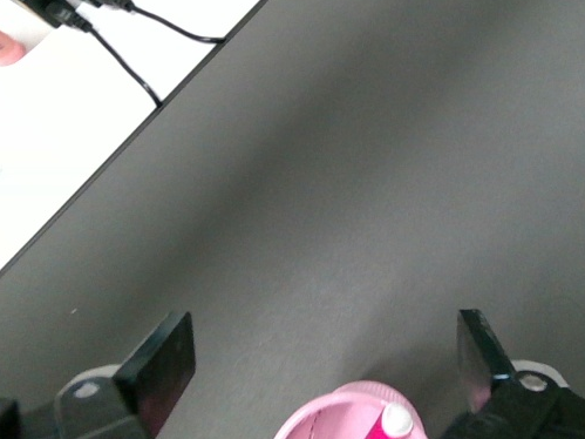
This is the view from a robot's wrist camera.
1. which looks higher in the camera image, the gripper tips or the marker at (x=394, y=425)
the gripper tips
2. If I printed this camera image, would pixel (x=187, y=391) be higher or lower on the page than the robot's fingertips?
lower
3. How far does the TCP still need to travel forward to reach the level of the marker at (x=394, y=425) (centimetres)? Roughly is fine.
4 centimetres
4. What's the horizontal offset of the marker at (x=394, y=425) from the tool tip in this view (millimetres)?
right: 28 millimetres
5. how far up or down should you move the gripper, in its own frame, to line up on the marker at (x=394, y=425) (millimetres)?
down: 61 millimetres
